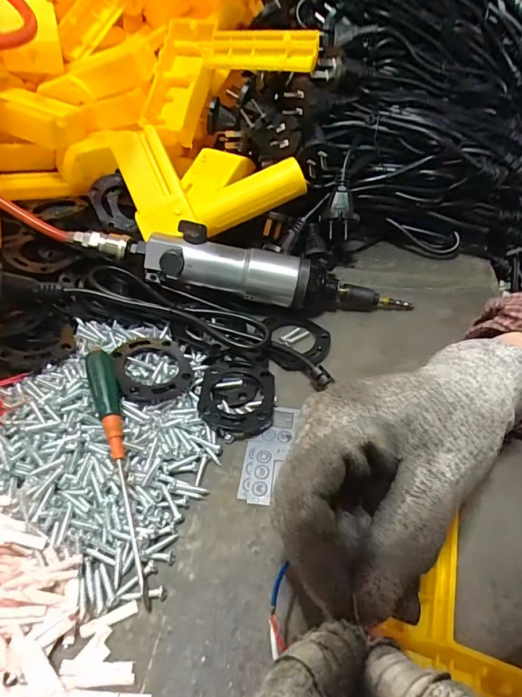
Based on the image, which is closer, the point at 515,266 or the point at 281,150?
the point at 281,150

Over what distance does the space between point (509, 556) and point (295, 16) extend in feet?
1.696

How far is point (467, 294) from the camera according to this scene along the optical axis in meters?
0.367

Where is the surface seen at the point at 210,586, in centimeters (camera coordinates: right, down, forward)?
(-2.6, 12.1, 21.9)

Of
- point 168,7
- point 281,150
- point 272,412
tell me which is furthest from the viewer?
point 168,7

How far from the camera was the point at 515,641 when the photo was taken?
0.650 feet

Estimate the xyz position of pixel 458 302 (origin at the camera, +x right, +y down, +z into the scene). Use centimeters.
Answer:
(16.6, -3.9, 36.1)

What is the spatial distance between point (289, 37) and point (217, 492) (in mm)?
372

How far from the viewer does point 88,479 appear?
24.0 centimetres

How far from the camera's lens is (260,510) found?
245mm

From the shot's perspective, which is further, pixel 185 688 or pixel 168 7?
pixel 168 7

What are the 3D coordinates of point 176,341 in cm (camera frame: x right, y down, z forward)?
(-6.3, -0.5, 31.9)

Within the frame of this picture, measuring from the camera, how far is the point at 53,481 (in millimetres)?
236

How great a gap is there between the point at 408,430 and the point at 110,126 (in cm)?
40.0

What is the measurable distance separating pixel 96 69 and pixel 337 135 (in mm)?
224

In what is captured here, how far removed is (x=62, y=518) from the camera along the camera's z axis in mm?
227

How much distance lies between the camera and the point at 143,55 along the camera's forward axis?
1.275ft

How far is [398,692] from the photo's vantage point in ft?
0.401

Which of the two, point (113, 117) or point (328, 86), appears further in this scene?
point (113, 117)

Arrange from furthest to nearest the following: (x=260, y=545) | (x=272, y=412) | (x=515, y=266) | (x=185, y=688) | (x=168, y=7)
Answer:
1. (x=168, y=7)
2. (x=515, y=266)
3. (x=272, y=412)
4. (x=260, y=545)
5. (x=185, y=688)

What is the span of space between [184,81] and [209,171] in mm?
94

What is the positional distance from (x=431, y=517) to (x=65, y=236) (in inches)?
12.73

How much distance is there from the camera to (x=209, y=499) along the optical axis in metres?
0.251
